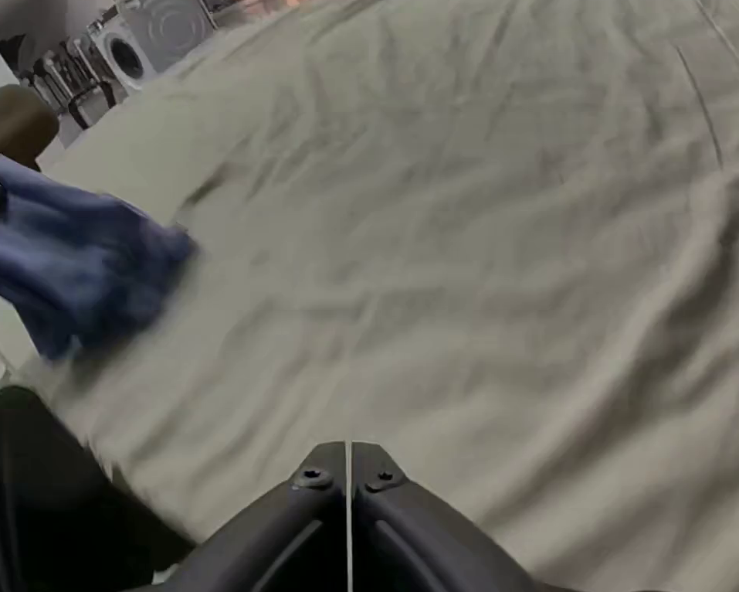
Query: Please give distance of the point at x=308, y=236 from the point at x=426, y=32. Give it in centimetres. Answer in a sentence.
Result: The distance separating the point at x=308, y=236 and the point at x=426, y=32 is roughly 37.7 centimeters.
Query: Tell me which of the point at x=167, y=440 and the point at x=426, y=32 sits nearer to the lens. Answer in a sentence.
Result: Between the point at x=167, y=440 and the point at x=426, y=32, the lens is nearest to the point at x=167, y=440.
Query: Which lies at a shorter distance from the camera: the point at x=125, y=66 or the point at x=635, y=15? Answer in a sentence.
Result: Of the point at x=125, y=66 and the point at x=635, y=15, nearest the camera position is the point at x=635, y=15.
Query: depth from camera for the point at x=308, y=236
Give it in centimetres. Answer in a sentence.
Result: The point at x=308, y=236 sits 30.1 centimeters from the camera.
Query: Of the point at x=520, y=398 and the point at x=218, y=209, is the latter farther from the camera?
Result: yes
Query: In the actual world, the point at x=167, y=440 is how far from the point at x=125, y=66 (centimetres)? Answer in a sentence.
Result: The distance separating the point at x=167, y=440 and the point at x=125, y=66 is roughly 292.2 centimeters.
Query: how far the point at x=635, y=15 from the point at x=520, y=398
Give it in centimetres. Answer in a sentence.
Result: Measured point to point, the point at x=635, y=15 and the point at x=520, y=398 are 46.1 centimeters apart.
